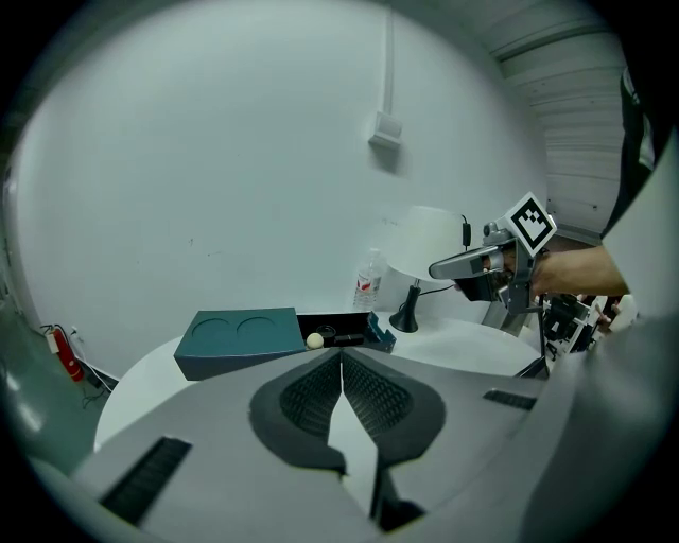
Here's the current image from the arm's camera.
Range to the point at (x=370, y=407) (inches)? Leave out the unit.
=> 2.9
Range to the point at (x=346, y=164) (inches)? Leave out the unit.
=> 15.7
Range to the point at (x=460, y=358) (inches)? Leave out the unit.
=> 13.7
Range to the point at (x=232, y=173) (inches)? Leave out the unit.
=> 13.1
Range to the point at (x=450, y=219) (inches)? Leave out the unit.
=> 13.0
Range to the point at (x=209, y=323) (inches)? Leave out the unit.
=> 11.1
